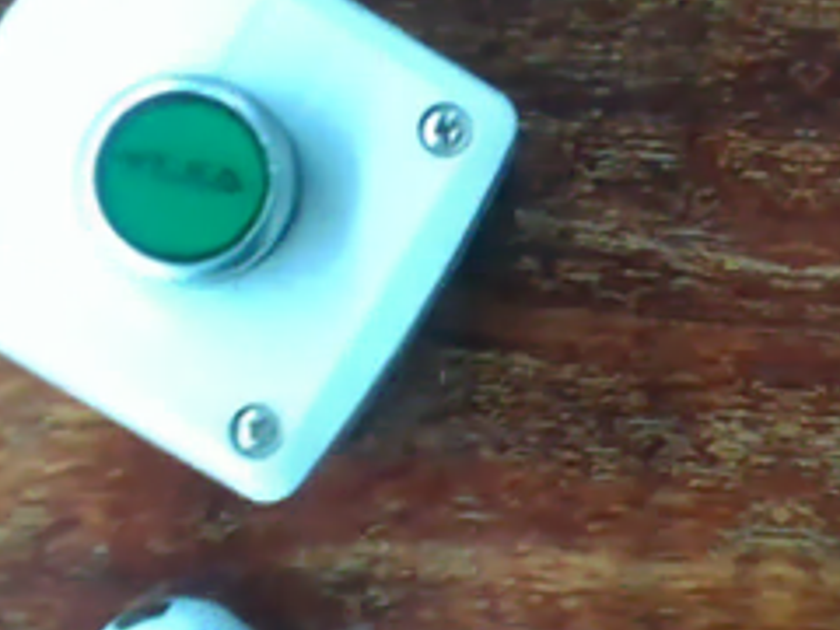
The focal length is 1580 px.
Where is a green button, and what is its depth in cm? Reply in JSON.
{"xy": [176, 155], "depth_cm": 21.9}
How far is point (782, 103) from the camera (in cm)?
31.2
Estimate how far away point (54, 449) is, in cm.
29.9
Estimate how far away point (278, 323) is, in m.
0.23
